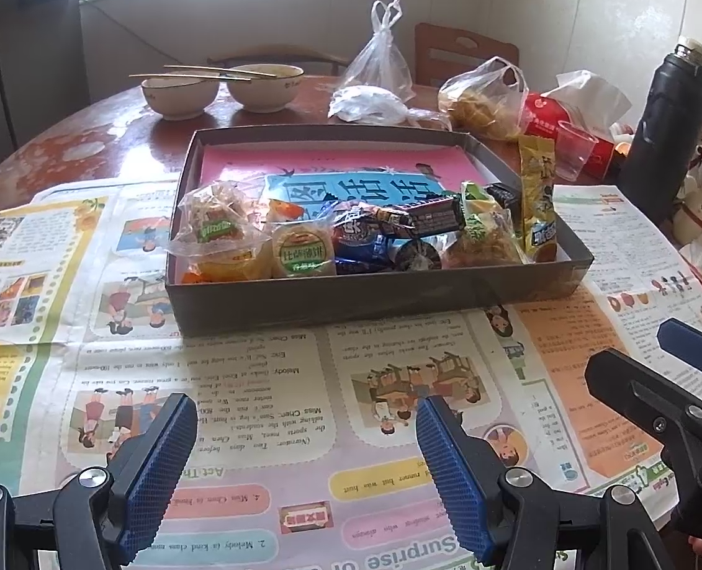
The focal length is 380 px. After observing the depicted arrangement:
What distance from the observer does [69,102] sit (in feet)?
2.798

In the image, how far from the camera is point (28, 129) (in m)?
0.643

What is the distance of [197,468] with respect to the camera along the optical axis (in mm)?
151

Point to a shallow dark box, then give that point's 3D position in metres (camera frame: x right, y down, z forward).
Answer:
[380, 301], at (0.017, 0.009, 0.223)

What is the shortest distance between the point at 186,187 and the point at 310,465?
22.3 cm

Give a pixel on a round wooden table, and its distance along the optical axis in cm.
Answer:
(82, 149), 38.6 cm

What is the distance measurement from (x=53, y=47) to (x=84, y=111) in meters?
0.552

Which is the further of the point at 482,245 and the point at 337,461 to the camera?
the point at 482,245

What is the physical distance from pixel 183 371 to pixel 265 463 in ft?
0.228

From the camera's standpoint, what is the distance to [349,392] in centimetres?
19.6

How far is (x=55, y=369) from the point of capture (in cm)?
16.8

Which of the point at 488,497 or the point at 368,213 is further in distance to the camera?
the point at 368,213

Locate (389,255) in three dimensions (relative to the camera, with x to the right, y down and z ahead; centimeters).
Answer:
(2.3, -1.8, 23.0)

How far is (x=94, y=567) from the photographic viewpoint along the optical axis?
40 millimetres

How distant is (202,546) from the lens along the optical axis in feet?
0.410

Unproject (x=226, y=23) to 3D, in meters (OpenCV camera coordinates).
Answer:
(-0.399, -0.907, 1.045)

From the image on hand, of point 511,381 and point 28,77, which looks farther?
point 28,77

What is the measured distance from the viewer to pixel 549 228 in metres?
0.252

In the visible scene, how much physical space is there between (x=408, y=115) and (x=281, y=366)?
0.365m
